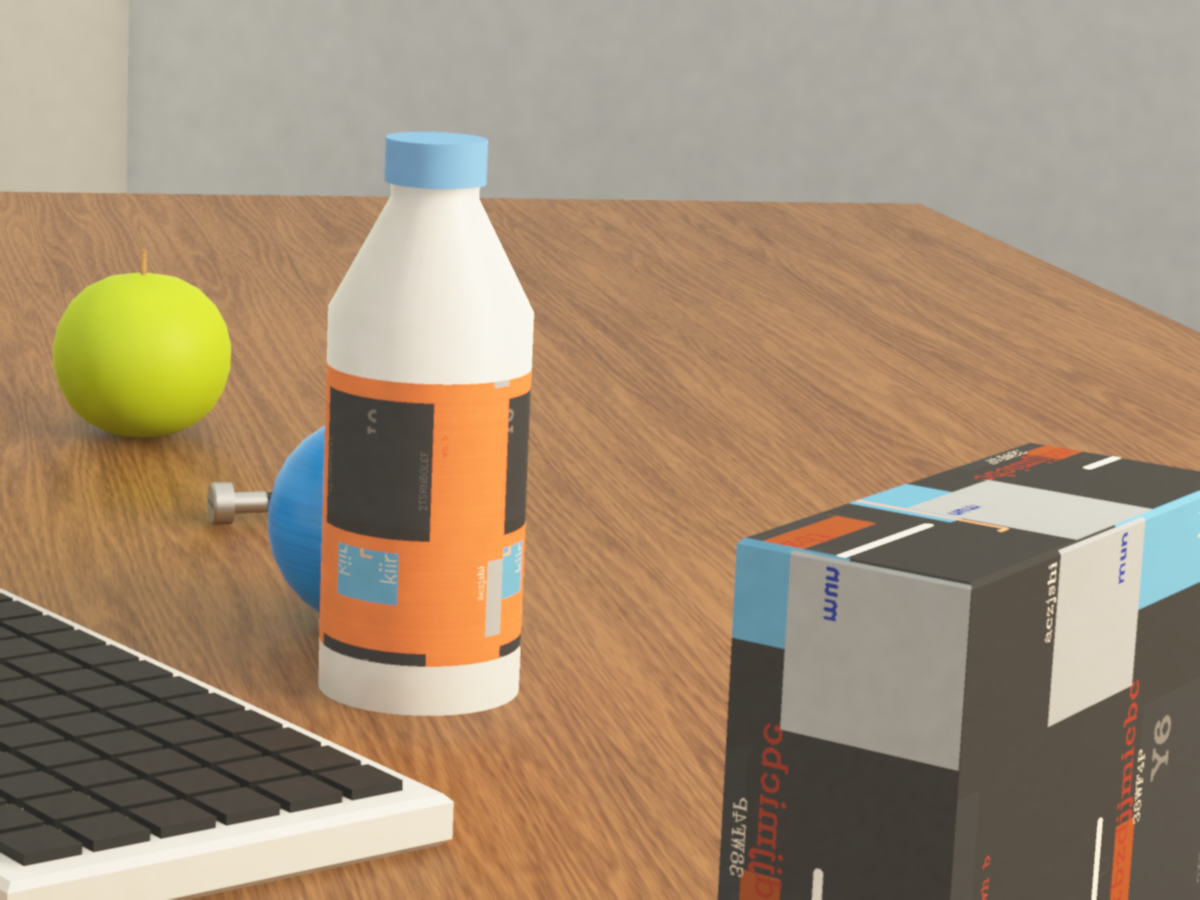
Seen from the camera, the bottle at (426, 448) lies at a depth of 0.940 m.
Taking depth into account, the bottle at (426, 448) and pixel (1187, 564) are 0.477 m apart.
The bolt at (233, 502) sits 1.171 m from the camera.
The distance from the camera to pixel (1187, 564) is 0.485 m.
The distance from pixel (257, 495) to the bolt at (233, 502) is 0.011 m.
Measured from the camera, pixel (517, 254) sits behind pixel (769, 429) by 0.445 m.
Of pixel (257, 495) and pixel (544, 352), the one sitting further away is pixel (544, 352).
